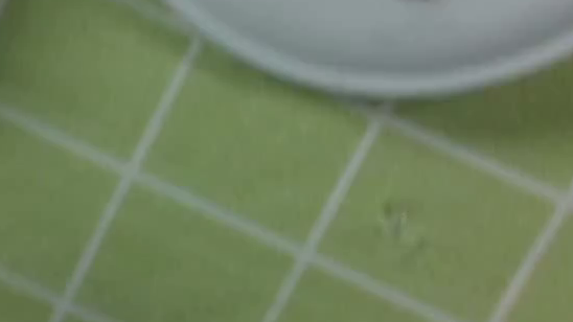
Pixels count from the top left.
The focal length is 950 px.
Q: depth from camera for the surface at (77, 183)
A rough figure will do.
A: Around 9 inches
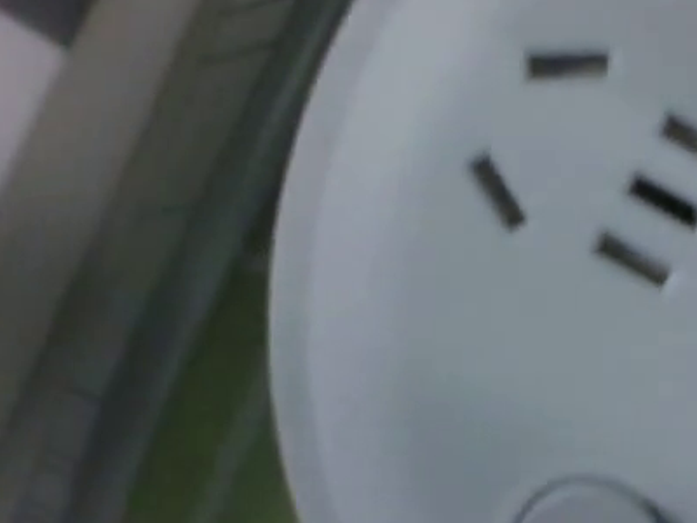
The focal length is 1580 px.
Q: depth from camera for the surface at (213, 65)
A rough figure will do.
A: Around 7 inches
